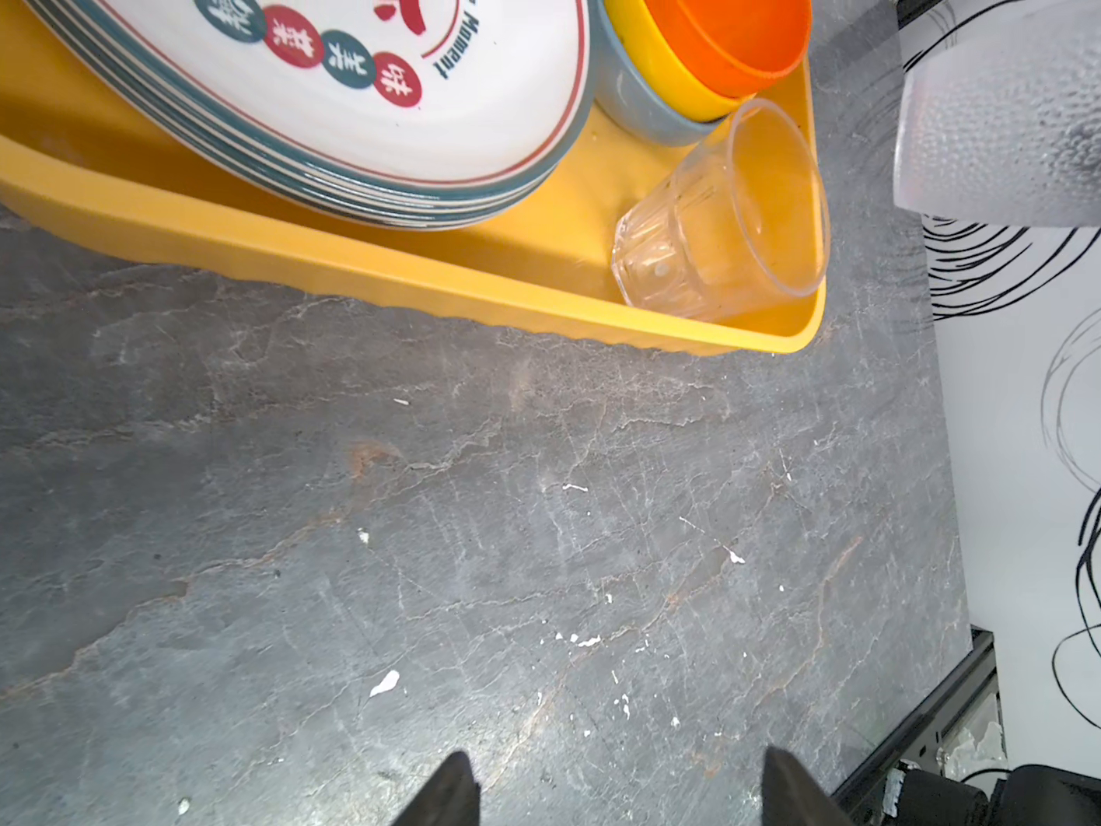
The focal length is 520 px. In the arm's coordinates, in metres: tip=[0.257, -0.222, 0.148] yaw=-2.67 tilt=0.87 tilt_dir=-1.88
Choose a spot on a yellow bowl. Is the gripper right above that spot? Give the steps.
Yellow bowl: pixel (676, 85)
Spot straight below the gripper: (379, 650)
Offset right in the picture ≈ 0.105 m
Offset up in the picture ≈ 0.242 m
Picture right, in the arm's axes = (cos(yaw), sin(yaw)) = (cos(-2.67), sin(-2.67)) = (-0.891, -0.454)
Picture up, in the arm's axes = (-sin(yaw), cos(yaw)) = (0.454, -0.891)
Move = offset right × picture right + offset up × picture up = 0.105 × (-0.891, -0.454) + 0.242 × (0.454, -0.891) = (0.016, -0.263) m
Goal = tip + move = (0.257, -0.222) + (0.016, -0.263) = (0.273, -0.485) m
Distance to move = √(0.016² + (-0.263)²) = 0.263 m
Lined up (within 0.02 m)? 0.263 ≥ 0.02, so no
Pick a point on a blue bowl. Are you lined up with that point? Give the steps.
Blue bowl: pixel (630, 102)
Spot straight below the gripper: (379, 650)
Offset right in the picture ≈ 0.096 m
Offset up in the picture ≈ 0.243 m
Picture right, in the arm's axes = (cos(yaw), sin(yaw)) = (cos(-2.67), sin(-2.67)) = (-0.891, -0.454)
Picture up, in the arm's axes = (-sin(yaw), cos(yaw)) = (0.454, -0.891)
Move = offset right × picture right + offset up × picture up = 0.096 × (-0.891, -0.454) + 0.243 × (0.454, -0.891) = (0.025, -0.260) m
Goal = tip + move = (0.257, -0.222) + (0.025, -0.260) = (0.282, -0.482) m
Distance to move = √(0.025² + (-0.260)²) = 0.261 m
Lined up (within 0.02 m)? 0.261 ≥ 0.02, so no
